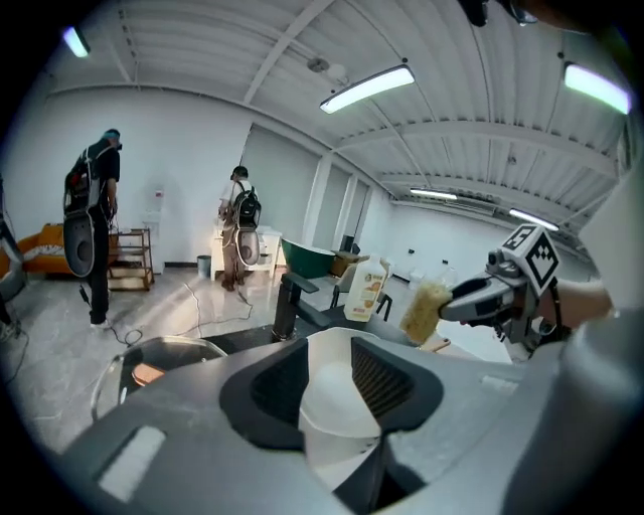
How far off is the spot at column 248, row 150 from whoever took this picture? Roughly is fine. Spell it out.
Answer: Two hundred two centimetres.
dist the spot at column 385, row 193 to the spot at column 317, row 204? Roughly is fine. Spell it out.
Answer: Two hundred fifty-one centimetres.
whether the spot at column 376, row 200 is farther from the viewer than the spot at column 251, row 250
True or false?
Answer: True.
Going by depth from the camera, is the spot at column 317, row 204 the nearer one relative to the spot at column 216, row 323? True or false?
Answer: False.
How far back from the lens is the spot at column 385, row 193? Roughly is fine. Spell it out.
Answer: Four hundred twenty-five centimetres.
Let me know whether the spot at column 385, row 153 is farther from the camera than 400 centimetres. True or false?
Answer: False.
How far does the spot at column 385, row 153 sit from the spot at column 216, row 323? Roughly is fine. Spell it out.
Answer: Three hundred seventy-four centimetres.
